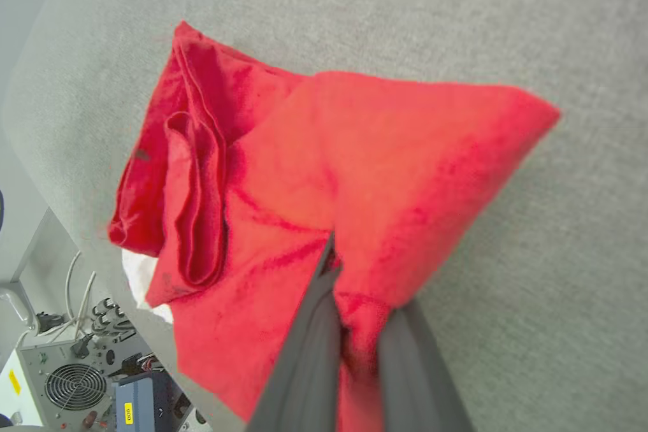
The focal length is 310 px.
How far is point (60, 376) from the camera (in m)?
0.644
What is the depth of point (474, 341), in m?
0.133
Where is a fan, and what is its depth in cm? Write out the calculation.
Position in the image: (76, 386)
Edge pixels: (75, 363), (75, 410)
Size in pixels = 410 − 363 = 47 px
Physical size ≈ 10.0 cm
Distance = focal length × physical size / size in pixels = 310 × 10.0 / 47 = 66.0 cm
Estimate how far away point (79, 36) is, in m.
0.319
